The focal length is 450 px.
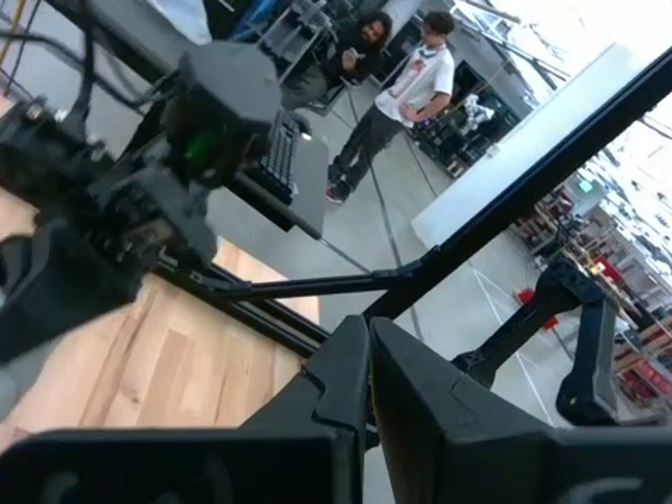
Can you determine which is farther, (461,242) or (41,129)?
(461,242)

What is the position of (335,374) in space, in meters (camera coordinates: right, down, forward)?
(0.000, 0.020, 0.073)

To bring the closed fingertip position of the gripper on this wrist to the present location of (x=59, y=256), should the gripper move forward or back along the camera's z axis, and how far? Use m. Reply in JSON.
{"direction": "forward", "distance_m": 0.122}

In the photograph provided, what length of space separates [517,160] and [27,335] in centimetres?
399.1

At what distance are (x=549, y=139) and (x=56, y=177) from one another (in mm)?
3953

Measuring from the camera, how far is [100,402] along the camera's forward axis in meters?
0.48

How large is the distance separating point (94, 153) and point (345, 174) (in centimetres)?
329.1

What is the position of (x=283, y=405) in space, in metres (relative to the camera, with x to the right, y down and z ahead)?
(-0.007, 0.022, 0.063)

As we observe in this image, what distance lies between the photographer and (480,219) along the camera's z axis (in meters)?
0.63

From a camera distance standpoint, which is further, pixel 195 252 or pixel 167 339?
pixel 167 339

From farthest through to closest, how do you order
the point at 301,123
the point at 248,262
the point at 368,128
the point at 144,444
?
the point at 368,128 > the point at 301,123 > the point at 248,262 > the point at 144,444

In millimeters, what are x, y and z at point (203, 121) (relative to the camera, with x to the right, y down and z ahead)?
(-79, -78, 268)

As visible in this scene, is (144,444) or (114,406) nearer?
(144,444)

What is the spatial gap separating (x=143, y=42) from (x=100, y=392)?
2.201 ft

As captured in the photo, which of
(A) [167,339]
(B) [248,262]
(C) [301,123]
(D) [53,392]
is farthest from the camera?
(C) [301,123]

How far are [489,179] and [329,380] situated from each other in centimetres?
409.3

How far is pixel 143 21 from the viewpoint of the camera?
0.92 metres

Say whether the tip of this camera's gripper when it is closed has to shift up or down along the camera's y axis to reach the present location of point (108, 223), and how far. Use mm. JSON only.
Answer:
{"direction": "up", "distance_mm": 36}

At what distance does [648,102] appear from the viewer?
547mm

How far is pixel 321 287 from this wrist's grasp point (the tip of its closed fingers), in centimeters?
58.0

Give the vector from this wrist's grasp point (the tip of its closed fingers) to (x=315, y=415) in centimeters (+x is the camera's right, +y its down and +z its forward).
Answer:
(-1.1, 0.2, -4.9)

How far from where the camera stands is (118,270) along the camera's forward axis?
24.9cm

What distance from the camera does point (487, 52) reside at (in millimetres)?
4831

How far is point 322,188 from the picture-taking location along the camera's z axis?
119.3cm

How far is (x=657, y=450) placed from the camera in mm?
35

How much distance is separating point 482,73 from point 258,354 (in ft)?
16.26

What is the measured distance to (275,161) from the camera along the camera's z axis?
1.03 m
